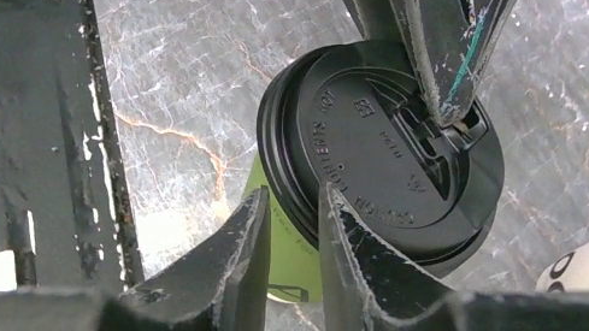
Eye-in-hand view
remaining stroke from the jaw tips to the black lid at x=417, y=173: 1.8 cm
sideways move to the black lid at x=417, y=173: 4.0 cm right
